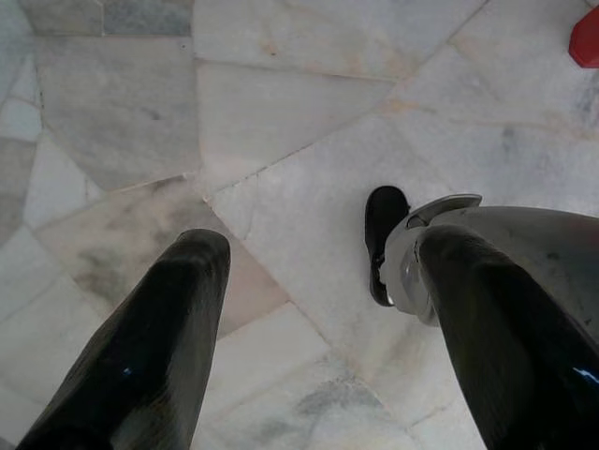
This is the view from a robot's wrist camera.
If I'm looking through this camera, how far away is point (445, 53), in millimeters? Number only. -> 590
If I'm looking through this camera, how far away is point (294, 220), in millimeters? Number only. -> 639
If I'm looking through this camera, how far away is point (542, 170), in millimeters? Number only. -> 588
